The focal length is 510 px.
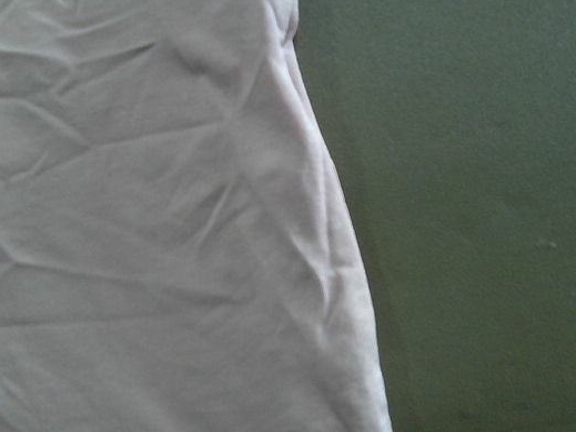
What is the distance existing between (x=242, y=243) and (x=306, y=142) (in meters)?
0.03

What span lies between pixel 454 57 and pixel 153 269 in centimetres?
10.4

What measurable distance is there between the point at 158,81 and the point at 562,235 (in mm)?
122

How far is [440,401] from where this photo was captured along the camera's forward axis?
139mm

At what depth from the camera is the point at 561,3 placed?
14.6 centimetres

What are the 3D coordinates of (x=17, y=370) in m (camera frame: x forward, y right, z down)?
(0.143, -0.074, 0.042)

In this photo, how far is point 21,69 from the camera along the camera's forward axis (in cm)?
15.1

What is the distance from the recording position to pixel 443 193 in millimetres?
142

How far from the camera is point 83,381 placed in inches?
5.58

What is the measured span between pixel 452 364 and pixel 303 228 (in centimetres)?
5.5

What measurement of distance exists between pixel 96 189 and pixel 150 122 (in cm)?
2.4

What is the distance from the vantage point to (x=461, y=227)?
0.464ft

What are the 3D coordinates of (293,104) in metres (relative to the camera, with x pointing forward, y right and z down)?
(0.141, 0.002, -0.031)

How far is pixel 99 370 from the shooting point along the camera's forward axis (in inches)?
5.58

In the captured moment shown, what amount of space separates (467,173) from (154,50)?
9.6 centimetres

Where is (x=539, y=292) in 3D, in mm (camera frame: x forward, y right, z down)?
(139, 69, 21)

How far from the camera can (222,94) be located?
0.474 ft

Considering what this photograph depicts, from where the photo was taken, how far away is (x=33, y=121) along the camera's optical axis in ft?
0.49
